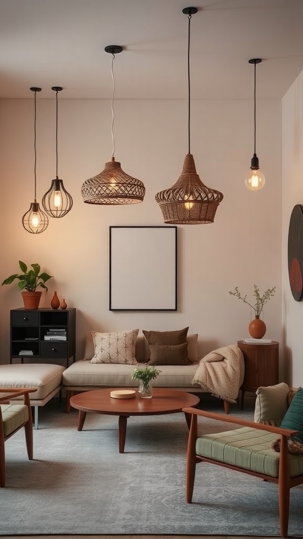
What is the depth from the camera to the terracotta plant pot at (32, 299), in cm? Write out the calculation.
Edges: (21, 293), (41, 293)
Actual span across the line of sight ≈ 23.1 cm
Apparent span = 41 − 21 = 20 px
Focal length ≈ 590 px
Depth = focal length × actual span / apparent span = 590 × 23.1 / 20 = 681.5 cm
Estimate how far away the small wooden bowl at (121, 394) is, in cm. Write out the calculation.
Edges: (110, 394), (135, 394)
Actual span across the line of sight ≈ 23.0 cm
Apparent span = 135 − 110 = 25 px
Depth = focal length × actual span / apparent span = 590 × 23.0 / 25 = 542.8 cm
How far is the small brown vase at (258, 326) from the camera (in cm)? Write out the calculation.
Edges: (257, 315), (257, 339)
Actual span across the line of sight ≈ 26.3 cm
Apparent span = 339 − 315 = 24 px
Depth = focal length × actual span / apparent span = 590 × 26.3 / 24 = 646.5 cm
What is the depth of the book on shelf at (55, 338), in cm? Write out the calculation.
Edges: (44, 337), (66, 338)
Actual span across the line of sight ≈ 25.1 cm
Apparent span = √((66 − 44)² + (338 − 337)²) = 22 px
Depth = focal length × actual span / apparent span = 590 × 25.1 / 22 = 673.1 cm
